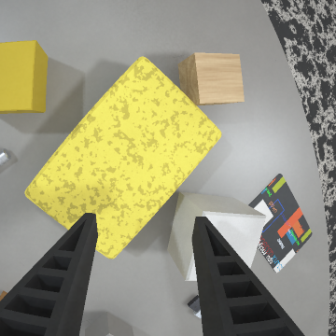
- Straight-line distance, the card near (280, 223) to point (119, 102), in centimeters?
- 17.1 cm
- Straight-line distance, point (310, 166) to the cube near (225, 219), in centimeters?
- 12.3 cm
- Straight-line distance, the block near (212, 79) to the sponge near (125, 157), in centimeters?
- 6.7 cm
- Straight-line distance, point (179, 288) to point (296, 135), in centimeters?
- 16.0 cm
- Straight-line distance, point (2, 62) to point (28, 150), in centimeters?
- 6.2 cm
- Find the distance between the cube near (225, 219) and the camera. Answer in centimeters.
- 14.4 cm
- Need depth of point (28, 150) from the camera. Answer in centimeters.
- 15.0 cm
